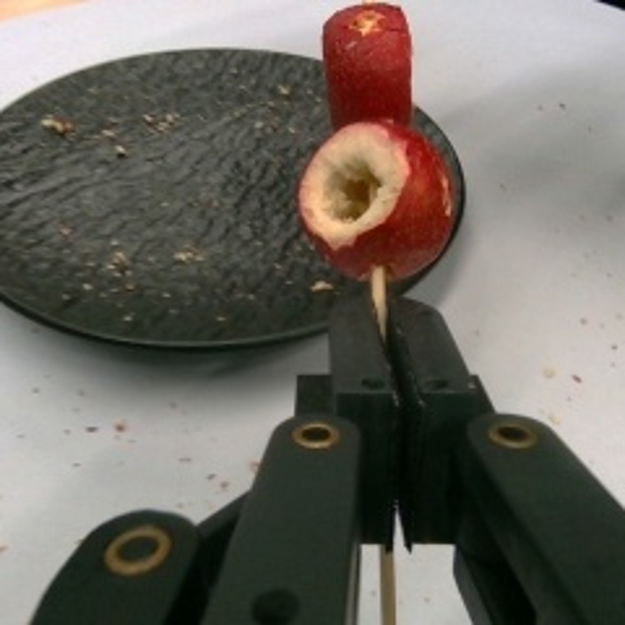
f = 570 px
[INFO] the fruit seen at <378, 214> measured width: 1.1 in
